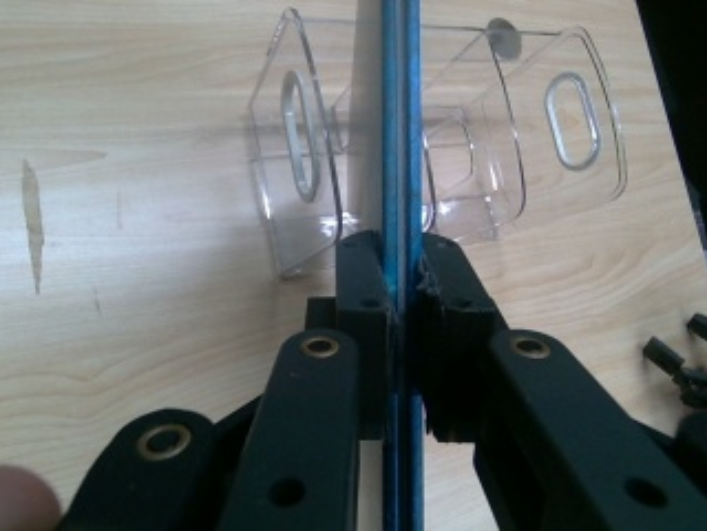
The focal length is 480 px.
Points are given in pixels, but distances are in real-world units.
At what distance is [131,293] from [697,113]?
3.331ft

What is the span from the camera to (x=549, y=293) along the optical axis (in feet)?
1.667

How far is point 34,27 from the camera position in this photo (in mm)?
349

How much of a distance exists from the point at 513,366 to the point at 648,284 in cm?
59.9

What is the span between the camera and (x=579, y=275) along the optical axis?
20.85 inches

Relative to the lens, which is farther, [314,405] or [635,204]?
[635,204]

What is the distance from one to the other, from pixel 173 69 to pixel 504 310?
37.3 cm

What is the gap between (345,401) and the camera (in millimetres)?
64

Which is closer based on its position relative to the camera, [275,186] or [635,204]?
[275,186]

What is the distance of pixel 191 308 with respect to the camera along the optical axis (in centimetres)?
36.3

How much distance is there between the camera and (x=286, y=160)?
1.348 ft

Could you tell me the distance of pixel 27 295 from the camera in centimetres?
32.2

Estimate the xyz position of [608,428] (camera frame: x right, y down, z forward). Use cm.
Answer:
(3.1, 2.0, 5.9)

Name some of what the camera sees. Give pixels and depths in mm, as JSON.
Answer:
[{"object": "book", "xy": [401, 133], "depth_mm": 106}]

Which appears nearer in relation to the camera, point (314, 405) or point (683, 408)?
point (314, 405)

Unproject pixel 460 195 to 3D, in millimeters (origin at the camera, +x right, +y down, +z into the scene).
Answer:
(106, -70, 480)

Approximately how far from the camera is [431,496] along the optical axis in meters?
0.414

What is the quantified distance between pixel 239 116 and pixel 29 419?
0.271 metres
